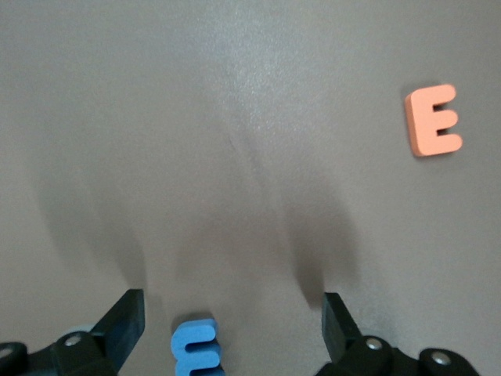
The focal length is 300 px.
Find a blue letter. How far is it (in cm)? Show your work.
Position in the image: (194, 350)
Endpoints: (172, 352), (220, 346)
Apparent size = sqrt((220 - 172)^2 + (352 - 346)^2) = 48 px
Physical size: about 2.4 cm
Depth = focal length * physical size / apparent size = 300 * 2.4 / 48 = 15.0 cm
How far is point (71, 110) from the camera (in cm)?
16.0
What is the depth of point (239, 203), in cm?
15.7
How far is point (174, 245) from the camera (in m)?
0.160
